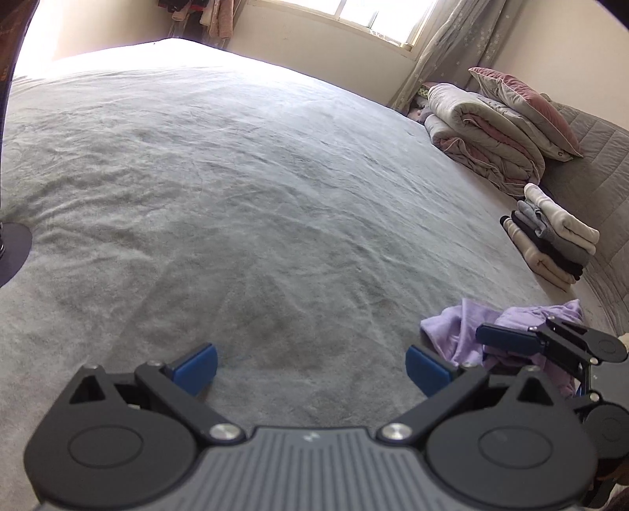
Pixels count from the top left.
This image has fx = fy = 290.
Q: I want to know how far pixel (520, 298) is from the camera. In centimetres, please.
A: 36.4 cm.
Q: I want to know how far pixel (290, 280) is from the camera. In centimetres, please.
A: 21.5 cm.
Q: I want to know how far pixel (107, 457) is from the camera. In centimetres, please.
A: 4.3 cm.
